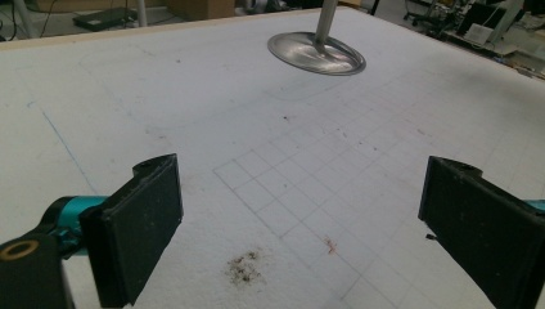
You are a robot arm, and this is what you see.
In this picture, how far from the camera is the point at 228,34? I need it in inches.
16.6 in
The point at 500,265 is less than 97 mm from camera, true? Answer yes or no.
Yes
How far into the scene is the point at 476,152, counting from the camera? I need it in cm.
28.4 cm
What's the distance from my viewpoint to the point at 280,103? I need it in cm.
29.4 cm
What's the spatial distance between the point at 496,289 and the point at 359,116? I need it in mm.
247 mm
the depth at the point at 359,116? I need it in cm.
29.9 cm
